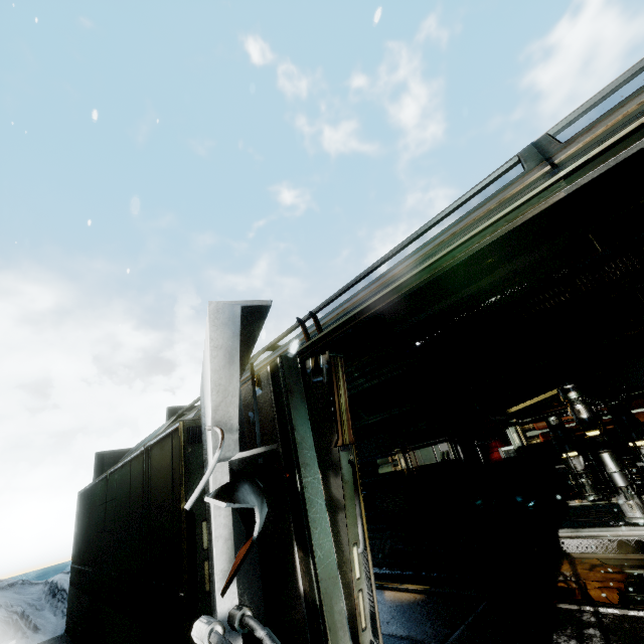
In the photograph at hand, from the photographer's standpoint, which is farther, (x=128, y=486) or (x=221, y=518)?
(x=128, y=486)

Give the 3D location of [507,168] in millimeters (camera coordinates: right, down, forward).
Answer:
(1382, -1142, 2396)

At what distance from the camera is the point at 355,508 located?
2.03 metres

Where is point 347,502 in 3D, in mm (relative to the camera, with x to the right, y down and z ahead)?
(159, 1122, 2000)

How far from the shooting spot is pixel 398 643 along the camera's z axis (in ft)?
14.4

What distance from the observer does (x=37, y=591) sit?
1113cm

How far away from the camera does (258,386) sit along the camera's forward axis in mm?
2557

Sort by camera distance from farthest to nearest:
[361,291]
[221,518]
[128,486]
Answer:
[128,486], [361,291], [221,518]

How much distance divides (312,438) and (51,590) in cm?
1499

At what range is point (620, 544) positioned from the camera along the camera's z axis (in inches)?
267

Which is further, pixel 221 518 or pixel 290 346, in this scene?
pixel 290 346

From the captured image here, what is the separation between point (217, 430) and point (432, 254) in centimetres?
150

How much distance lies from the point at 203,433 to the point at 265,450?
0.92m

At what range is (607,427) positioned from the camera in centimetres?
715

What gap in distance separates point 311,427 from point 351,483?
1.42 ft

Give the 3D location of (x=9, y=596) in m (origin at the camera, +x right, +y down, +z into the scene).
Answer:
(-10.15, 8.91, 10.46)

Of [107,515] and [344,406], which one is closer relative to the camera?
[344,406]

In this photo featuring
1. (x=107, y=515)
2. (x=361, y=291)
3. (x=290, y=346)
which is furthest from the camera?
(x=107, y=515)

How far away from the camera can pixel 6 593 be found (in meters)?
10.6

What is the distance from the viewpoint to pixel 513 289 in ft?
19.2

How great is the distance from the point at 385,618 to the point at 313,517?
5089 millimetres

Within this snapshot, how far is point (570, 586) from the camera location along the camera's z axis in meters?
4.66

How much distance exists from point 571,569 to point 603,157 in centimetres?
677
